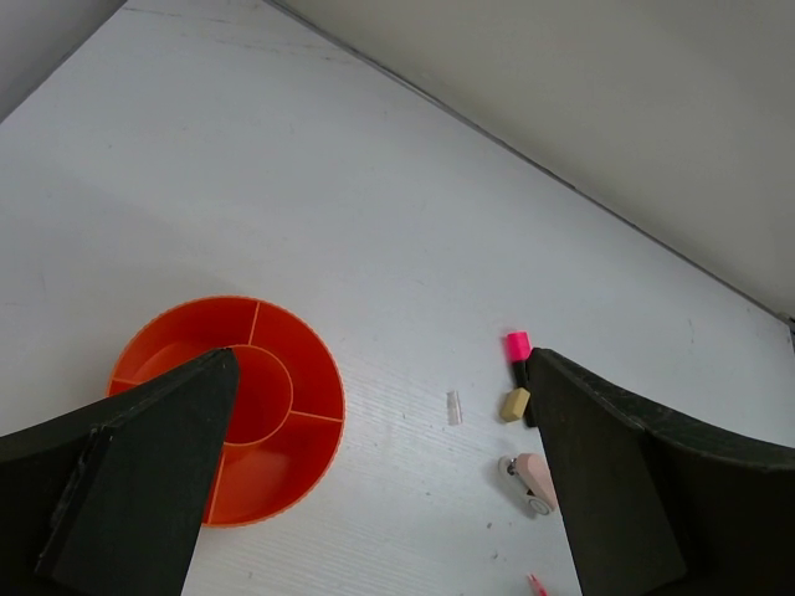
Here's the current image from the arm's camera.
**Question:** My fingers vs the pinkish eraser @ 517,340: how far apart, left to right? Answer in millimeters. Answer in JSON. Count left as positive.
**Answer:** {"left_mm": -136}

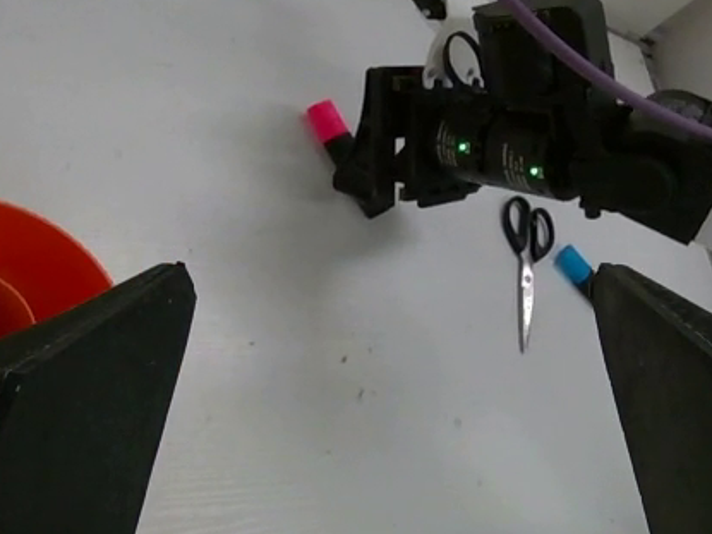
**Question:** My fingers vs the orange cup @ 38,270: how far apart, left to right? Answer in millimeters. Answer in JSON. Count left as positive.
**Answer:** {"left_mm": 178}

